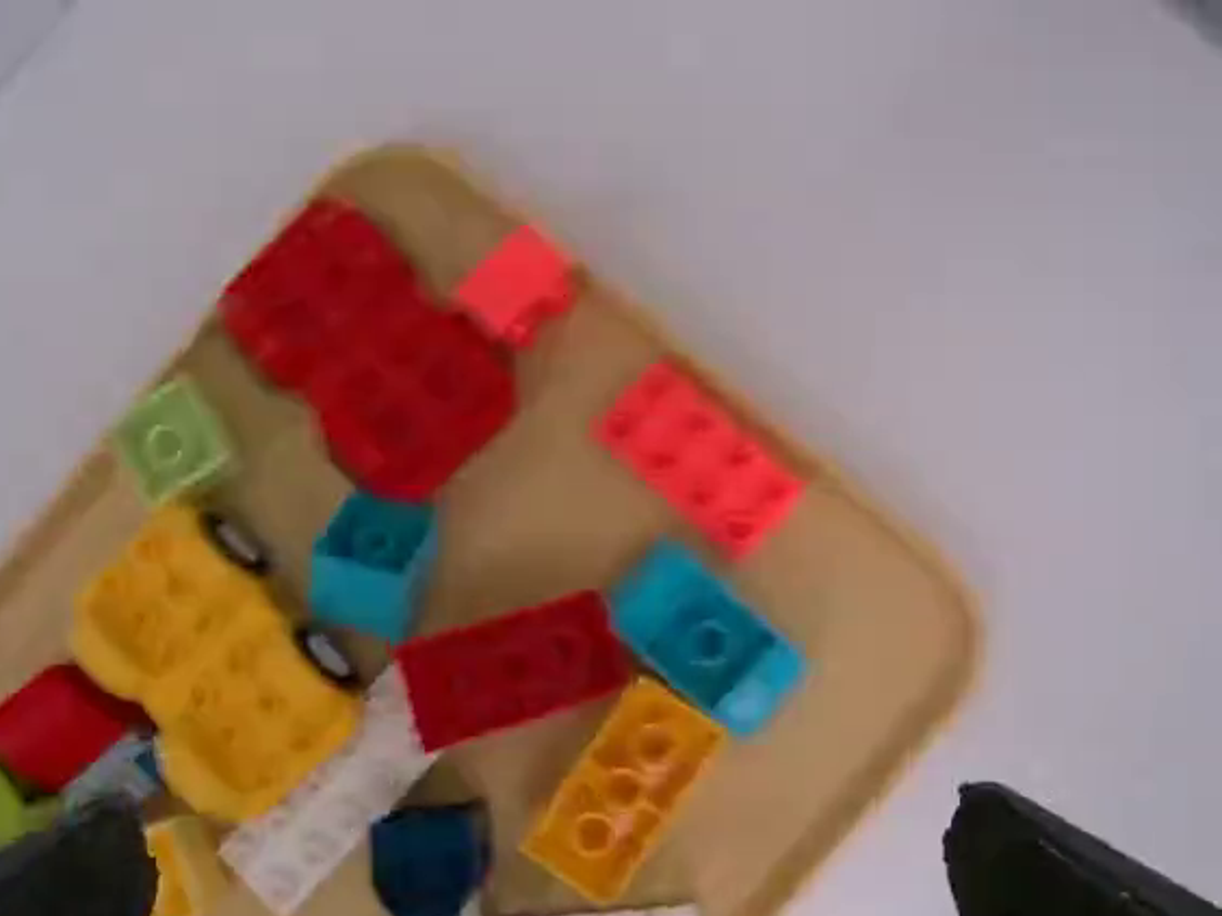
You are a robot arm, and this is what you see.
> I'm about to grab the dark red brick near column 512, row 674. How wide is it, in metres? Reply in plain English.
The real-world width of the dark red brick near column 512, row 674 is close to 0.032 metres.
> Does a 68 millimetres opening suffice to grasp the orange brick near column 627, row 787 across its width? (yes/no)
yes
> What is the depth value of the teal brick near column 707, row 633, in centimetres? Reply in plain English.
From the lens, the teal brick near column 707, row 633 is about 25.8 centimetres away.
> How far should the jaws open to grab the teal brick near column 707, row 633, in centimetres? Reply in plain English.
The span of the teal brick near column 707, row 633 from edge to edge is 3.3 centimetres.
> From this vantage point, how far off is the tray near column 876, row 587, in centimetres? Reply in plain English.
The tray near column 876, row 587 lies at roughly 27.5 centimetres from the camera.
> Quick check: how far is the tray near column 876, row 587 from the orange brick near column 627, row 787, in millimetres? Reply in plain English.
Between the tray near column 876, row 587 and the orange brick near column 627, row 787, the distance is 104 millimetres.
